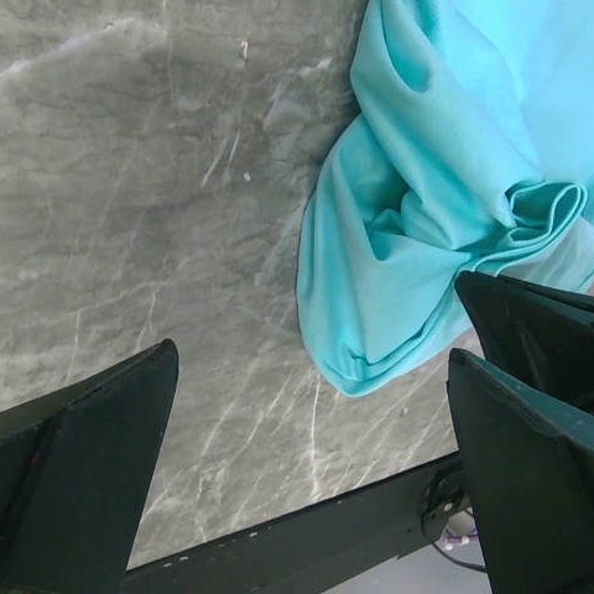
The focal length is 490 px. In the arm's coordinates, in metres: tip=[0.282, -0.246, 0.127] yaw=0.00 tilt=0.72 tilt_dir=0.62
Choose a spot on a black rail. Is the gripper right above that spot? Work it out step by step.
Black rail: pixel (307, 526)
Going straight down, the gripper lands at: (182, 245)
Error right in the image ≈ 0.068 m
Error up in the image ≈ -0.259 m
Image right, in the arm's axes = (cos(yaw), sin(yaw)) = (cos(0.00), sin(0.00)) = (1.000, 0.000)
Image up, in the arm's axes = (-sin(yaw), cos(yaw)) = (0.000, 1.000)
Move = error right × image right + error up × image up = 0.068 × (1.000, 0.000) + (-0.259) × (0.000, 1.000) = (0.068, -0.259) m
Target = tip + move = (0.282, -0.246) + (0.068, -0.259) = (0.350, -0.505) m
Length of the move = √(0.068² + (-0.259)²) = 0.268 m
Lined up (within 0.02 m)? 0.268 ≥ 0.02, so no
